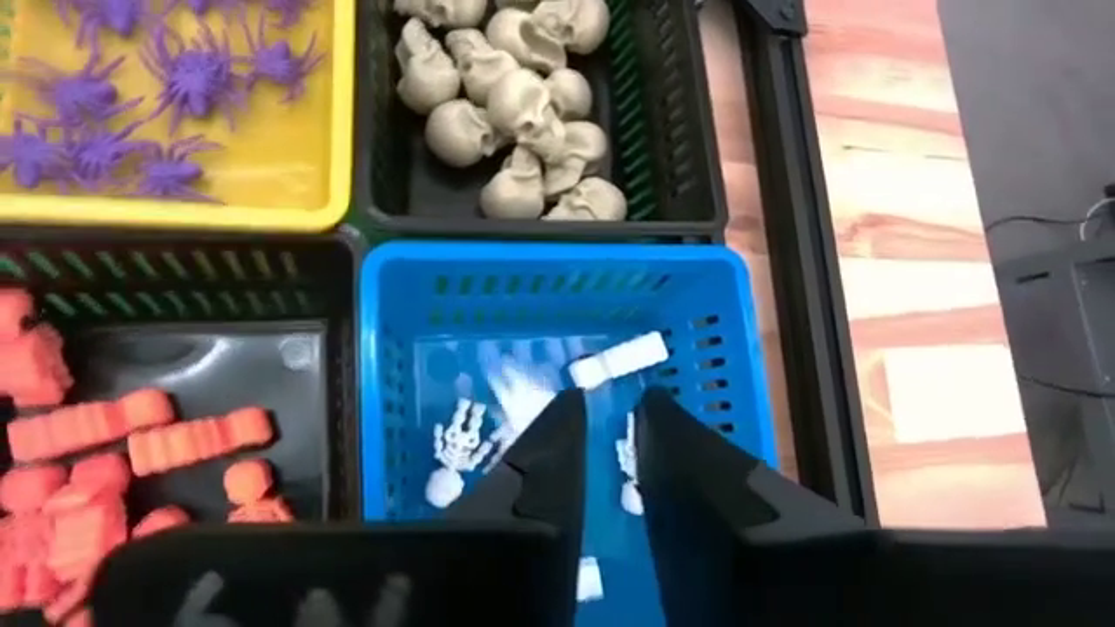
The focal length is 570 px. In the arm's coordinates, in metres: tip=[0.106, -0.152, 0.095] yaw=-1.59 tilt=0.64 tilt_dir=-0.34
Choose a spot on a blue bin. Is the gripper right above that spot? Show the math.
Blue bin: pixel (399, 298)
Spot straight below the gripper: (531, 430)
Error right in the picture ≈ -0.045 m
Error up in the picture ≈ 0.034 m
Picture right, in the arm's axes = (cos(yaw), sin(yaw)) = (cos(-1.59), sin(-1.59)) = (-0.019, -1.000)
Picture up, in the arm's axes = (-sin(yaw), cos(yaw)) = (1.000, -0.019)
Move = error right × picture right + error up × picture up = -0.045 × (-0.019, -1.000) + 0.034 × (1.000, -0.019) = (0.035, 0.044) m
Target = tip + move = (0.106, -0.152) + (0.035, 0.044) = (0.141, -0.108) m
Length of the move = √(0.035² + 0.044²) = 0.056 m
Lined up (within 0.02 m)? 0.056 ≥ 0.02, so no
